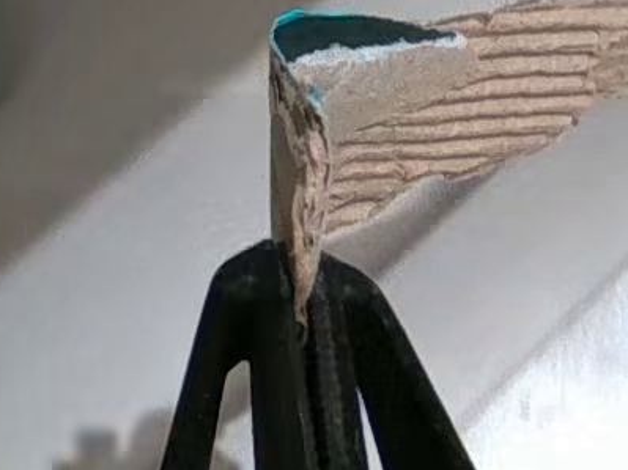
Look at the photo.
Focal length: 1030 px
Q1. How far away from the viewer does the surface at (162,269) sit?
A1. Around 12.3 inches

Q2. How long would a straight line from the surface at (485,324) to the surface at (162,269) be?
A2. Around 18.7 inches

Q3. Estimate the camera's range to the surface at (44,260).
A3. Around 12.4 inches

Q4. What is the true 3D distance from the surface at (568,367) to the surface at (7,153)?
A4. Around 20.5 inches

Q5. How far off is the surface at (485,324) from whoever took this picture?
A5. Around 29.6 inches

Q6. Can you tell me whether the surface at (567,418) or the surface at (186,268) is closer to the camera?
A6. The surface at (186,268)

